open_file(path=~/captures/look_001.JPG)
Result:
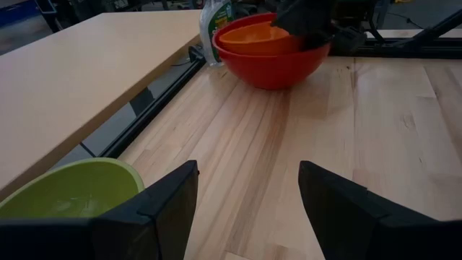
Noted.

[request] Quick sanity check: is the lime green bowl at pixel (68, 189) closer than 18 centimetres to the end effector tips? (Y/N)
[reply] N
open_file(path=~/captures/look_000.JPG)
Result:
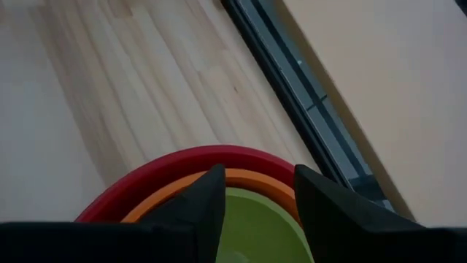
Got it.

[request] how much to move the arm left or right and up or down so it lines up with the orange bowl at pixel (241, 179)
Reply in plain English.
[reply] Aligning the claw with the orange bowl at pixel (241, 179) in the end effector's frame takes 0.6 centimetres to the left and 5.2 centimetres down.
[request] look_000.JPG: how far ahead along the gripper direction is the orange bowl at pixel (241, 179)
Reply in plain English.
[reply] Along the tool axis, the orange bowl at pixel (241, 179) sits beyond the tool tip by 7.9 centimetres.
